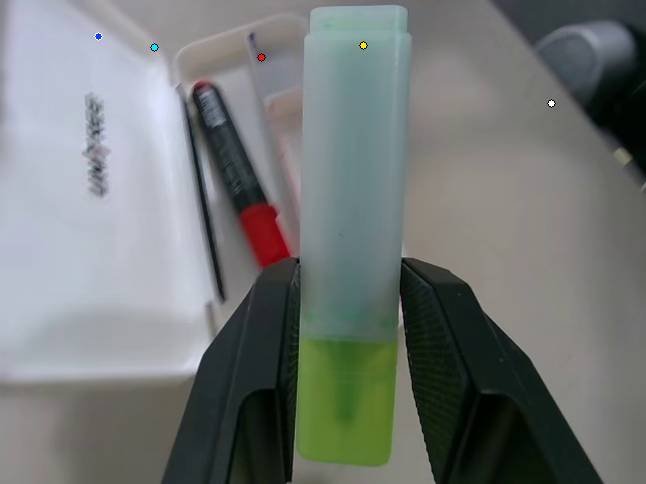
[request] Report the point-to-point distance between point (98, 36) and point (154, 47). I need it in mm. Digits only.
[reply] 42
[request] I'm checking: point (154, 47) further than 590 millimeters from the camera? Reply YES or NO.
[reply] NO
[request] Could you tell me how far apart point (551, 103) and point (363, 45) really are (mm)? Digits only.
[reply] 154
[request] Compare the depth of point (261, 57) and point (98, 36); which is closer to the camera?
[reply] point (98, 36)
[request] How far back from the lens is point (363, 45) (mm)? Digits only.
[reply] 97
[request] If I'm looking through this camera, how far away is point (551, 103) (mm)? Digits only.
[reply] 203
